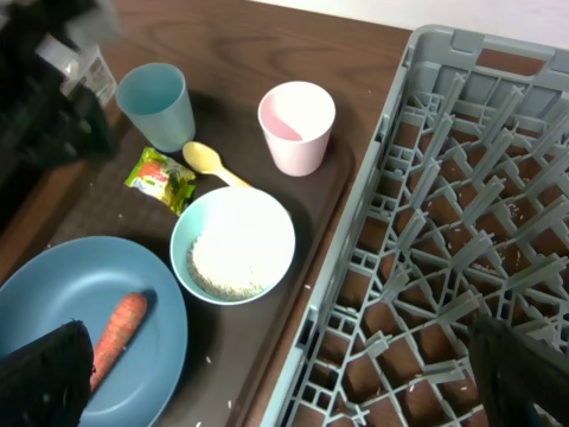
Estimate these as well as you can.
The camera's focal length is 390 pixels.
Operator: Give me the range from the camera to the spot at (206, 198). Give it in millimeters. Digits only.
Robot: 388
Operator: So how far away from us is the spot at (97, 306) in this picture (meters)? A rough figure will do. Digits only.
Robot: 0.39
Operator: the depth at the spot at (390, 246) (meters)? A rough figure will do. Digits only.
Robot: 0.39
